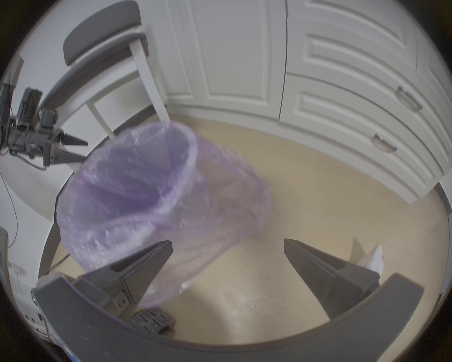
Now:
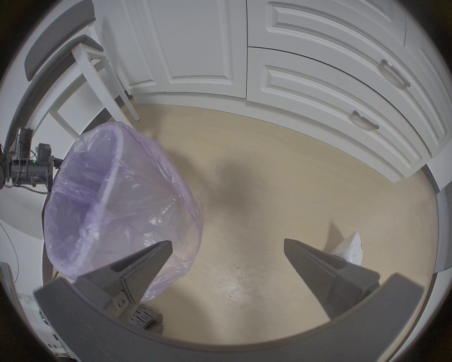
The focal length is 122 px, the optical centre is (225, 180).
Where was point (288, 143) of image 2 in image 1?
[315, 163]
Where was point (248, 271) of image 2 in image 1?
[276, 281]
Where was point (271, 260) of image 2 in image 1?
hidden
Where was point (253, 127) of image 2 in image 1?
[283, 146]
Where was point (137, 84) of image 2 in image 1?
[174, 95]
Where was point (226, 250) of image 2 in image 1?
[256, 259]
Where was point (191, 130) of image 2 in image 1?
[225, 144]
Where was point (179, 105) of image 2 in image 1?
[212, 119]
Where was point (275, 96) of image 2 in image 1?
[305, 119]
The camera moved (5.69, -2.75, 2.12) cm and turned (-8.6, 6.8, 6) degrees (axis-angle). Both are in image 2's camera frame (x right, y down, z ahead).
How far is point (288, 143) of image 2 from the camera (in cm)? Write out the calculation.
In image 1: (315, 163)
Lens distortion: too large to triangulate
Depth ≈ 39.1 cm
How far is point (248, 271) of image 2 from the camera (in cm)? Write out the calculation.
In image 1: (276, 281)
Lens distortion: too large to triangulate
Depth ≈ 24.2 cm
